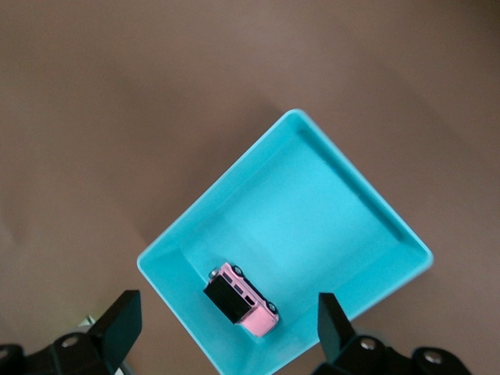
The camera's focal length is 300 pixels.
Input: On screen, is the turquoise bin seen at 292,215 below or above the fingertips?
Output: above
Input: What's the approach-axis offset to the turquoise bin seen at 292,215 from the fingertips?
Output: approx. 0.310 meters
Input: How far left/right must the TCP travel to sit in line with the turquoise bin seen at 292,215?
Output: right: 0.077 meters
